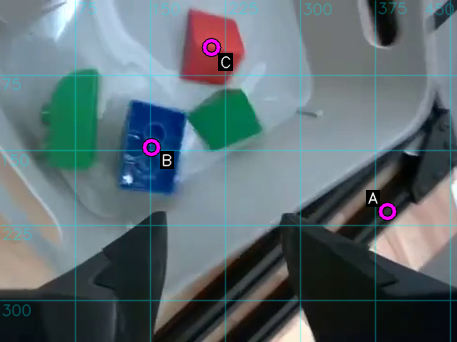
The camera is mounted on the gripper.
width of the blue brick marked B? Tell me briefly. 3.1 centimeters wide.
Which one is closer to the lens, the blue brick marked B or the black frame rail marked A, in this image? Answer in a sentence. The nearer one is the blue brick.
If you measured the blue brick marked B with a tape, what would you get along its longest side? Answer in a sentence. My estimate is 4.5 centimeters.
